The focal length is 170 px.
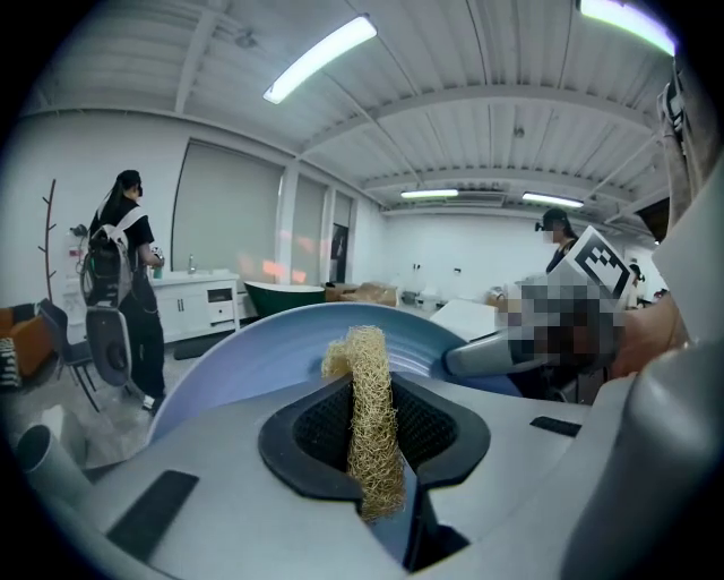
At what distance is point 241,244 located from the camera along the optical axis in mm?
2137

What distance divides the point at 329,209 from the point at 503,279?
4.272 metres

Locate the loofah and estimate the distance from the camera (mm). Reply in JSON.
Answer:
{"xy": [370, 407], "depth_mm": 69}

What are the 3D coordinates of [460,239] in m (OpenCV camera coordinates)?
(2.364, -1.243, 3.967)

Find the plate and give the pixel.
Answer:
(255, 356)

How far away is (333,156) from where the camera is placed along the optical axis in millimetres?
2618

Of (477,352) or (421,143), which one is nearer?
(477,352)

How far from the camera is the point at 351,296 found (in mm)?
2719

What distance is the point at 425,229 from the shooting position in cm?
442.9

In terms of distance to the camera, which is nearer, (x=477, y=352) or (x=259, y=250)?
(x=477, y=352)

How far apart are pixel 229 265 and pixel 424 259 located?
4.358 meters

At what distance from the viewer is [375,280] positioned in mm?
4957

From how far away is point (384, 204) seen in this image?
4526mm

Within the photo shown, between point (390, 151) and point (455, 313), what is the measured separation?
268.8 cm

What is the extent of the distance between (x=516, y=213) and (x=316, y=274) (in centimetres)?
450.0

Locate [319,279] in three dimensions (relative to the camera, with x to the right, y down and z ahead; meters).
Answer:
(-1.016, -0.190, 3.500)

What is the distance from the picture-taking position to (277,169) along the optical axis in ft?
7.726

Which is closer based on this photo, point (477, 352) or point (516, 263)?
point (477, 352)

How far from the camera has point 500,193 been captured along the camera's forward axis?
8.758ft
